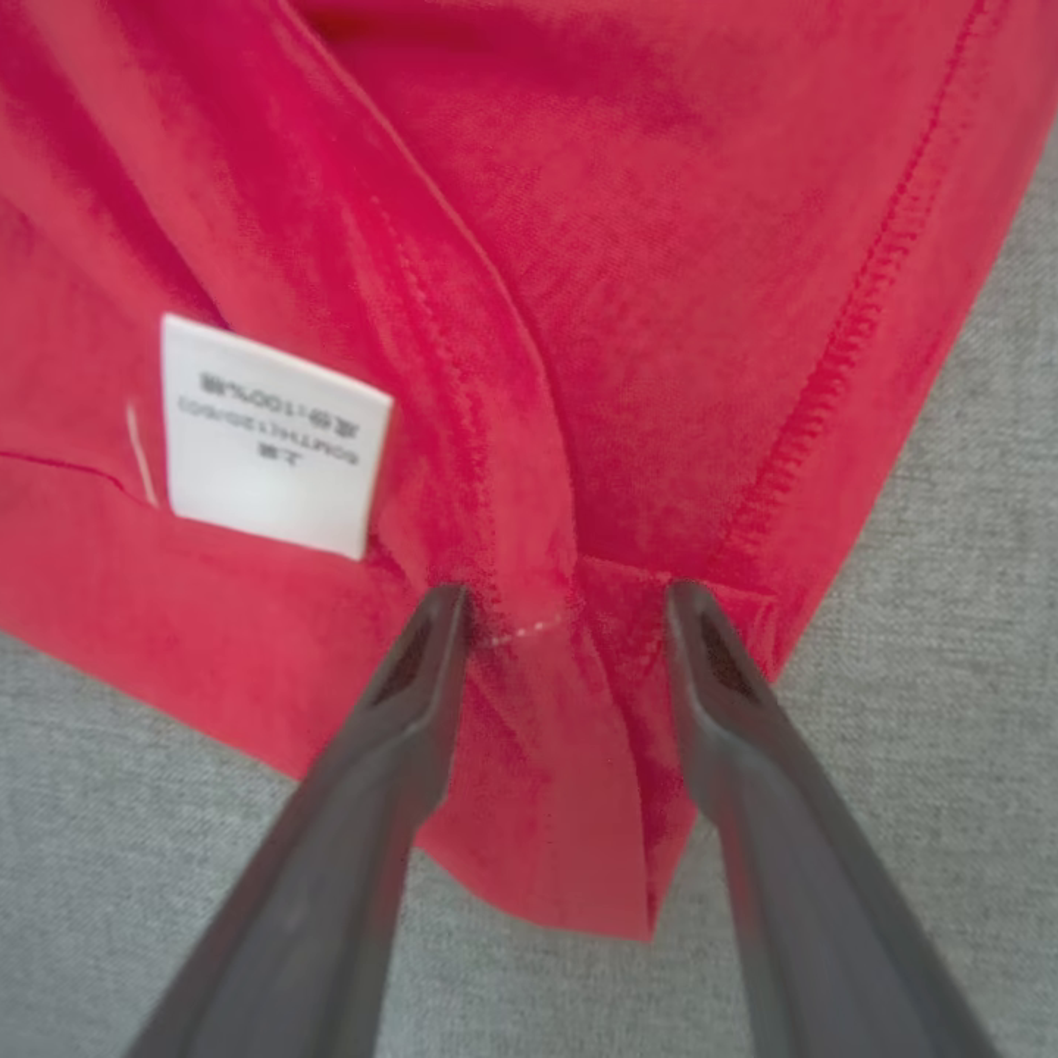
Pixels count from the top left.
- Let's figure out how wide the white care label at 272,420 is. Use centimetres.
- Probably around 2.8 centimetres.
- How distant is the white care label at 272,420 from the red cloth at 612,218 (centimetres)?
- 6.1 centimetres or so.
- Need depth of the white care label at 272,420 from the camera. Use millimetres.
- Approximately 91 millimetres.
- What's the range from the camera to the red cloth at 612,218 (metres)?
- The depth is 0.112 metres.
